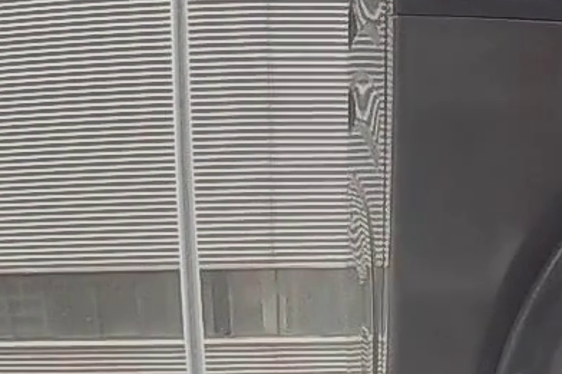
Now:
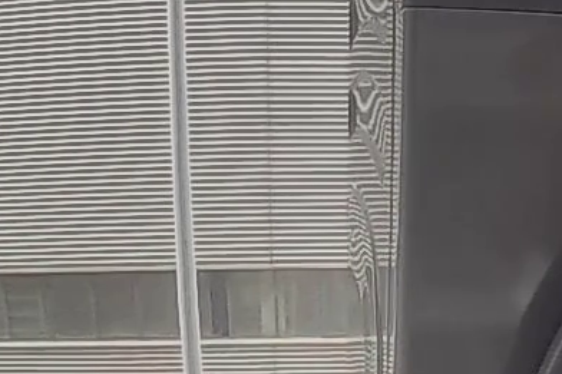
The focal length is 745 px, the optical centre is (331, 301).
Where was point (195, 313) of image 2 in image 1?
[198, 311]
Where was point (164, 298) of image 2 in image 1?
[166, 298]
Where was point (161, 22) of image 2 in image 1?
[165, 23]
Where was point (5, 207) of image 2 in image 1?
[19, 199]
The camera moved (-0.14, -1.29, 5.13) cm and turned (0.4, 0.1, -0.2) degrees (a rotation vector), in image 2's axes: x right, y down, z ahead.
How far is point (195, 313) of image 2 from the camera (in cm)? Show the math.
Match in image 1: (198, 311)
Lens distortion: small
Corrected for the turn = (198, 311) rotated by (-0.4, -0.1, 0.2) degrees = (197, 316)
Shift in y = 316 - 313 = 3 px, too small to triangulate
Estimated depth ≈ 106.0 cm
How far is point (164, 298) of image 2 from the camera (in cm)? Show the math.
Match in image 1: (166, 298)
Lens distortion: small
Corrected for the turn = (166, 298) rotated by (-0.4, -0.1, 0.2) degrees = (165, 303)
Shift in y = 303 - 298 = 5 px, too small to triangulate
Estimated depth ≈ 105.6 cm
